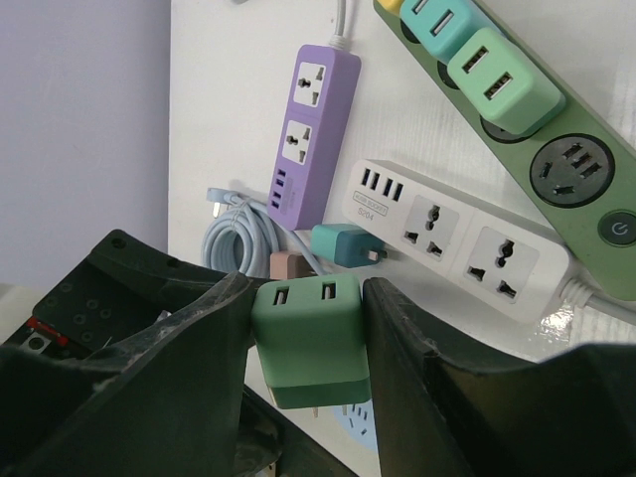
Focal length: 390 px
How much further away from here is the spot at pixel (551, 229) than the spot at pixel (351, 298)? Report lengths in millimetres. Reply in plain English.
With the spot at pixel (351, 298) set to zero depth, the spot at pixel (551, 229) sits at 91 millimeters.
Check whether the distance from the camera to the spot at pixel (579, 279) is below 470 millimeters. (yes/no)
Yes.
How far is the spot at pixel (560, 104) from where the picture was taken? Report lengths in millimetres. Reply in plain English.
The distance between the lens and the spot at pixel (560, 104) is 184 millimeters.
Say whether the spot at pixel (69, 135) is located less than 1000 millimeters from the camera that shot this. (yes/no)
Yes.
